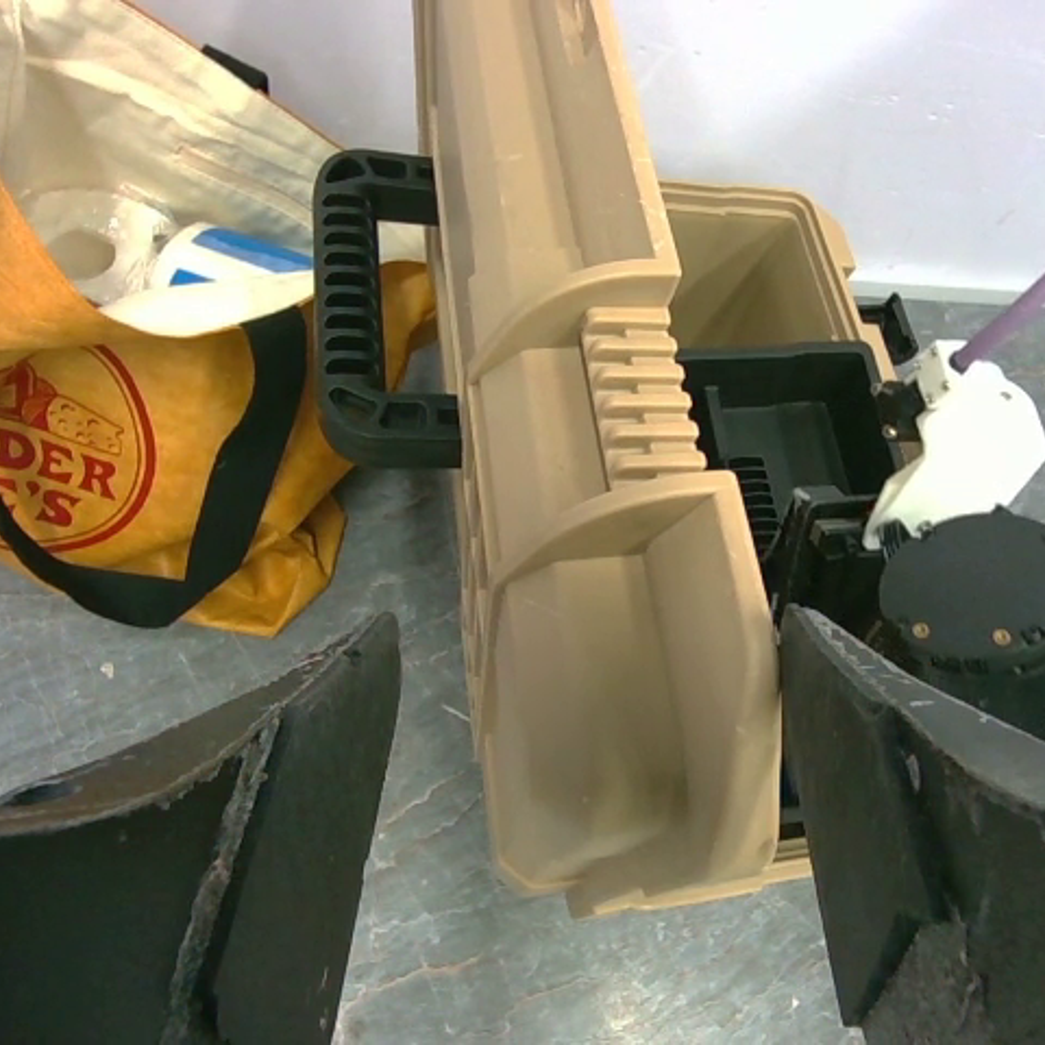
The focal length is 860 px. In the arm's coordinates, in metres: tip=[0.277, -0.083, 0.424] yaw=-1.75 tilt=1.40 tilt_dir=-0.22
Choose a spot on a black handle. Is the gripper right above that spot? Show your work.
Black handle: at (382, 429)
Going straight down, the gripper lands at: (563, 677)
Offset right in the image: about -0.045 m
Offset up in the image: about 0.114 m
Image right, in the arm's axes = (cos(yaw), sin(yaw)) = (cos(-1.75), sin(-1.75)) = (-0.178, -0.984)
Image up, in the arm's axes = (-sin(yaw), cos(yaw)) = (0.984, -0.178)
Move = offset right * image right + offset up * image up = -0.045 * (-0.178, -0.984) + 0.114 * (0.984, -0.178) = (0.120, 0.024) m
New position = tip + move = (0.277, -0.083) + (0.120, 0.024) = (0.397, -0.059) m
Distance to move = sqrt(0.120^2 + 0.024^2) = 0.122 m
Lined up (within 0.02 m)? 0.122 >= 0.02, so no
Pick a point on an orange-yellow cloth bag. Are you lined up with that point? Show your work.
Orange-yellow cloth bag: at (155, 473)
Going straight down, the gripper lands at: (563, 677)
Offset right in the image: about -0.167 m
Offset up in the image: about 0.193 m
Image right, in the arm's axes = (cos(yaw), sin(yaw)) = (cos(-1.75), sin(-1.75)) = (-0.178, -0.984)
Image up, in the arm's axes = (-sin(yaw), cos(yaw)) = (0.984, -0.178)
Move = offset right * image right + offset up * image up = -0.167 * (-0.178, -0.984) + 0.193 * (0.984, -0.178) = (0.220, 0.130) m
New position = tip + move = (0.277, -0.083) + (0.220, 0.130) = (0.497, 0.047) m
Distance to move = sqrt(0.220^2 + 0.130^2) = 0.256 m
Lined up (within 0.02 m)? 0.256 >= 0.02, so no
